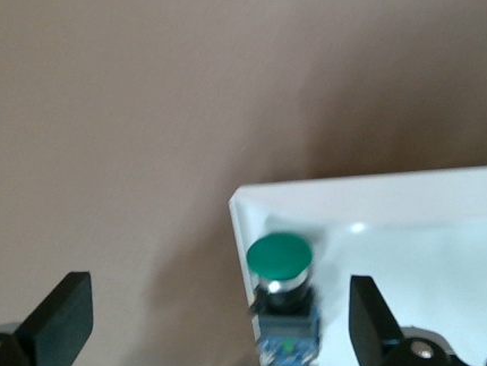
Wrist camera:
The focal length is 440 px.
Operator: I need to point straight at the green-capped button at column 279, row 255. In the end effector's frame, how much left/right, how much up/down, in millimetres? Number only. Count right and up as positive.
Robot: (26, -23)
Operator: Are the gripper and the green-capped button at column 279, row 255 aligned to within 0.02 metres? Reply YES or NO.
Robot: NO
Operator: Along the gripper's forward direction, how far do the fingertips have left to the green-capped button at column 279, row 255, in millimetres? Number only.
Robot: 82
